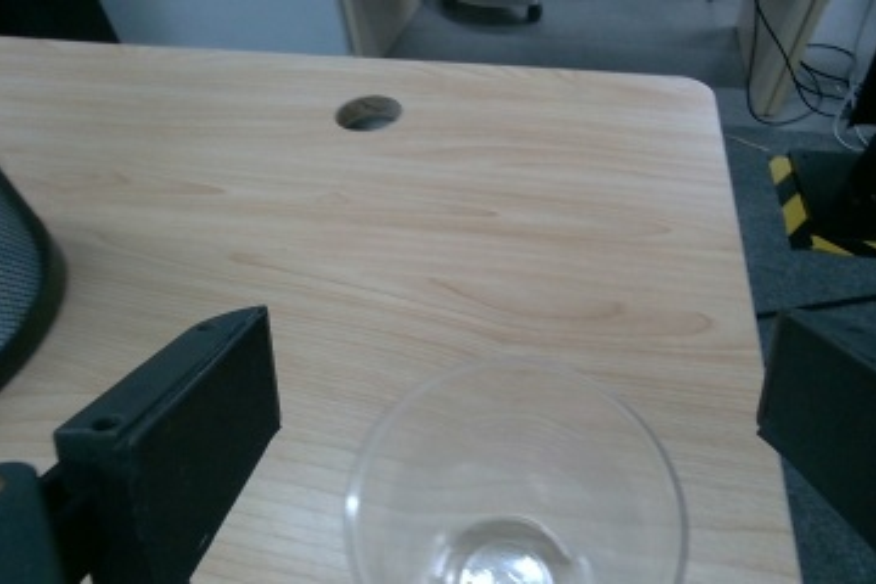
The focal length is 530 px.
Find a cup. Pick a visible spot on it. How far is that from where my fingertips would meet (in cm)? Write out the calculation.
Where the fingertips would meet: at (513, 322), depth ≈ 11.2 cm
Cup: at (517, 485), depth ≈ 20.9 cm
Forward = object depth - fingertip depth = 20.9 - 11.2 = 9.7 cm
Right of the fingertips ≈ 0.9 cm
Down from the fingertips ≈ 7.0 cm
Total distance = √(forward² + right² + down²) = √(9.7² + 0.9² + 7.0²) = 12.0 cm
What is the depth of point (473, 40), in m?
1.83
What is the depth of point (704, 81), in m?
1.59
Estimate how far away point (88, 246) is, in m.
0.31
